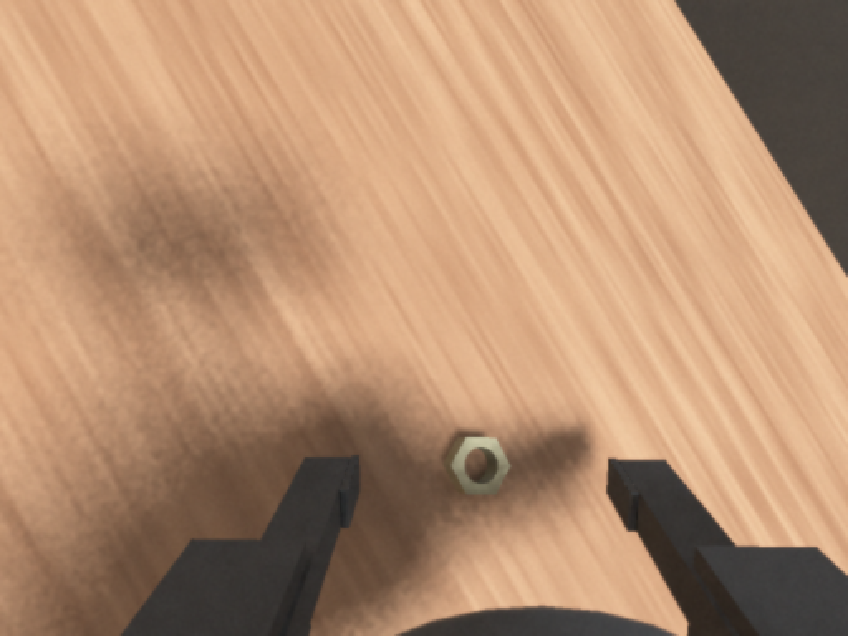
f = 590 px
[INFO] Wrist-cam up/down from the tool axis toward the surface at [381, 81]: Up.
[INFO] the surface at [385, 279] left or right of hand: Left.
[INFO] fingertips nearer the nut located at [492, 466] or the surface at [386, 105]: The nut located at [492, 466].
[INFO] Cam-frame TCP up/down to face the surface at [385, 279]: Up.
